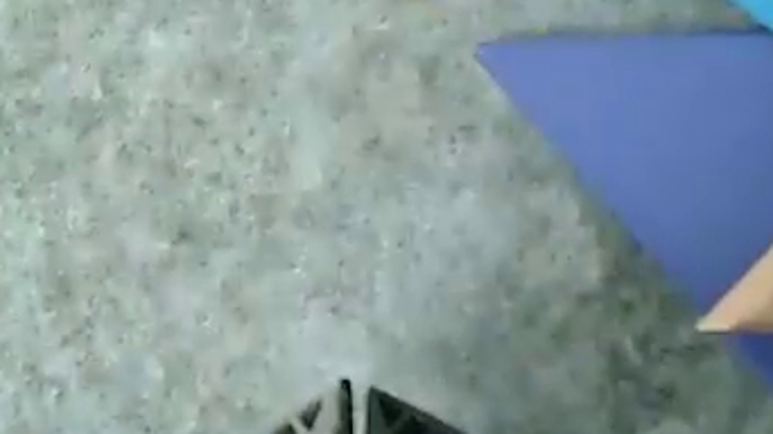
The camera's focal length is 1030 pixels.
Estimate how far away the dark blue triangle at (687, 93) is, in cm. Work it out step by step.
Real span ≈ 2.7 cm
Endpoints: (585, 186), (755, 33)
Span in pixels = √((755 − 585)² + (186 − 33)²) = 229 px
Distance = focal length × real span ÷ span in pixels = 1030 × 2.7 ÷ 229 = 12.1 cm
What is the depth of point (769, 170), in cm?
12.3
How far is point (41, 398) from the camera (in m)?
0.152
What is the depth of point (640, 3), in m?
0.135
